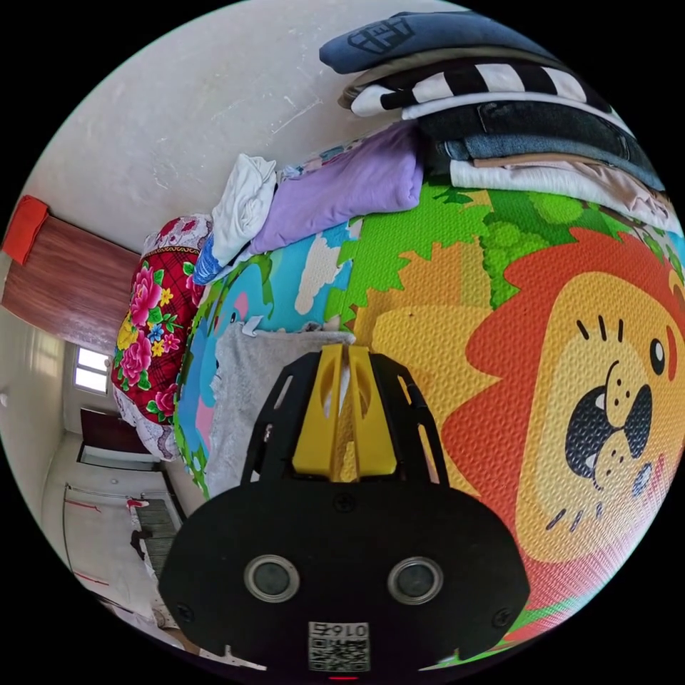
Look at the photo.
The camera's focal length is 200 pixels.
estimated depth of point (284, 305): 39.9 centimetres
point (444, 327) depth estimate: 20.6 centimetres
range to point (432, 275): 23.0 centimetres
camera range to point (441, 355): 20.2 centimetres
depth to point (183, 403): 67.7 centimetres
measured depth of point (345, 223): 35.8 centimetres
